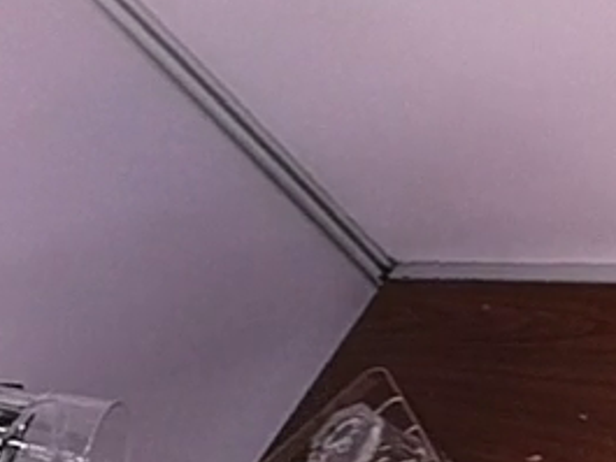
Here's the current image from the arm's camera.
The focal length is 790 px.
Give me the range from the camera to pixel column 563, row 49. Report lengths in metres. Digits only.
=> 0.528
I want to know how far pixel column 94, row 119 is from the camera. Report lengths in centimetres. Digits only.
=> 83.5
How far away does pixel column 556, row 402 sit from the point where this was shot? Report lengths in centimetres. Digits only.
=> 59.2
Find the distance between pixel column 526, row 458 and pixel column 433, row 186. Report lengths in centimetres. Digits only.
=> 30.4
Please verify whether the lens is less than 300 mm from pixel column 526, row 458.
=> Nope.
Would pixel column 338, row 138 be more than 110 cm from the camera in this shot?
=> Nope.
